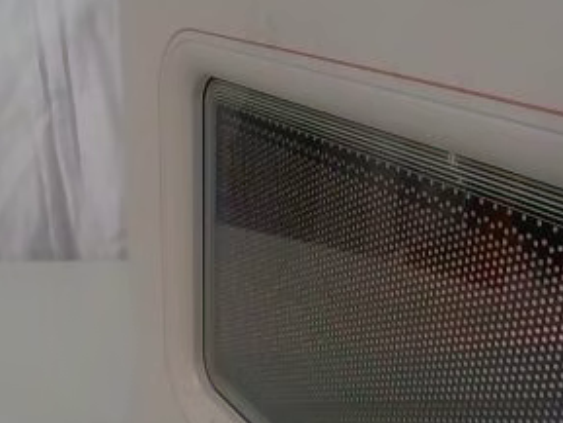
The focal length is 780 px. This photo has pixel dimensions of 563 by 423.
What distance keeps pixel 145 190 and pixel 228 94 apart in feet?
0.248

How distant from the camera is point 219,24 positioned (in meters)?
0.251

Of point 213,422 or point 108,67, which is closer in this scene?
point 213,422

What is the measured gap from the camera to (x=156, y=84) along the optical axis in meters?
0.296

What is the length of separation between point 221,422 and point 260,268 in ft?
0.253

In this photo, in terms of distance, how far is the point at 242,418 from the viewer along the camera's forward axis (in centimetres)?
29.6

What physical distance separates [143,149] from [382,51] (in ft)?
0.488

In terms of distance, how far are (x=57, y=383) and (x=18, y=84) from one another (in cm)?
29.9

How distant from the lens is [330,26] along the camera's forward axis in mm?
207

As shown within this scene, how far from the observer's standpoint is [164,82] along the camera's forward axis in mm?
291

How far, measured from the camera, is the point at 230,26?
0.807ft

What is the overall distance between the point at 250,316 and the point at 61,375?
0.720 feet

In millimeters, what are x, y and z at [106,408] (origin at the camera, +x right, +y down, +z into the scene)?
(-97, 109, 422)

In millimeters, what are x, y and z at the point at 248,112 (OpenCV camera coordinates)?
(-11, -32, 257)

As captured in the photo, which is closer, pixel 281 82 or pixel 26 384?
pixel 281 82

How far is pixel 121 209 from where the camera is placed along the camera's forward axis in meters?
0.681

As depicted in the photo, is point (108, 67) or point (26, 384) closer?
point (26, 384)

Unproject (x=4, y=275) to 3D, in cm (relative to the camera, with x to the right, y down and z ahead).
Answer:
(-21.5, 5.0, 59.8)

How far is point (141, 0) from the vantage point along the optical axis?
29.4cm

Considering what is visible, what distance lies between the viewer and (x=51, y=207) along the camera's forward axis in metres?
0.680

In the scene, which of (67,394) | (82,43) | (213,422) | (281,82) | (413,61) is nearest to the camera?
(413,61)

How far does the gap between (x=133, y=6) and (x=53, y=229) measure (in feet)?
1.389

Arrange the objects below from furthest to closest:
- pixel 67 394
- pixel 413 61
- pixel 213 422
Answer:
pixel 67 394
pixel 213 422
pixel 413 61
